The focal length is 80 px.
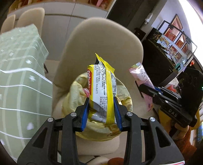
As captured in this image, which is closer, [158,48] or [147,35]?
[158,48]

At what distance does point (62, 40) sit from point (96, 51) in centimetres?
88.3

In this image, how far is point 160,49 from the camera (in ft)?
3.636

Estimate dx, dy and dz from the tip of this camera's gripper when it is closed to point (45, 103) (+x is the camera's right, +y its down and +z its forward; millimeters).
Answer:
(-127, 18, 12)

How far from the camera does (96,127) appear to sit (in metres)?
0.162

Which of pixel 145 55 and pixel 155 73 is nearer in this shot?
pixel 155 73

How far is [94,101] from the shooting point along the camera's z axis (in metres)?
0.096

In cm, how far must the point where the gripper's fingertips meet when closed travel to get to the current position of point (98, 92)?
3.6

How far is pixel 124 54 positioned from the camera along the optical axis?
331 millimetres

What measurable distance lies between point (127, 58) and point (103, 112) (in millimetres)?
311

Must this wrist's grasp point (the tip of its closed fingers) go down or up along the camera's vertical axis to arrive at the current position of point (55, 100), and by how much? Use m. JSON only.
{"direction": "down", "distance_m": 0.080}

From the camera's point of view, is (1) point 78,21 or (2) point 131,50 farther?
(1) point 78,21

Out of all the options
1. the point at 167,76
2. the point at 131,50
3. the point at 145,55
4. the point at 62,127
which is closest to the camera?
the point at 62,127

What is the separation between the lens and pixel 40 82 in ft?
0.467

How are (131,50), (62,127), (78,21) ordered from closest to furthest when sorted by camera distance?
(62,127)
(131,50)
(78,21)

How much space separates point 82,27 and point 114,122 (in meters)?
0.333

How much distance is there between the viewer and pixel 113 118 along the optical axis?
101 millimetres

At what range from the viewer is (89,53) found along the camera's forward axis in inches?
12.35

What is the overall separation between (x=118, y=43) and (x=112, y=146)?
57.1cm

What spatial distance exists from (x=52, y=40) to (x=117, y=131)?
1200 millimetres

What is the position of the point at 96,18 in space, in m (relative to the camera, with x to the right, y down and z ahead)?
(-0.017, -0.268, 0.254)

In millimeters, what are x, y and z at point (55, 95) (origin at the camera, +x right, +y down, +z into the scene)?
(-264, 83, 392)

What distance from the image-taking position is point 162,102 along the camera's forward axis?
0.104m

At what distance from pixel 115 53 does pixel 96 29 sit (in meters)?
0.135

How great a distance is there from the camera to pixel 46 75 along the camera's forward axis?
0.937 m

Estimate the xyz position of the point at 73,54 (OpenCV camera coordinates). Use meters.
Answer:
(-0.116, -0.114, 0.304)

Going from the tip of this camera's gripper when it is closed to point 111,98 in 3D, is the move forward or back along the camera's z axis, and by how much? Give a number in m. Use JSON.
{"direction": "back", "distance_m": 0.025}
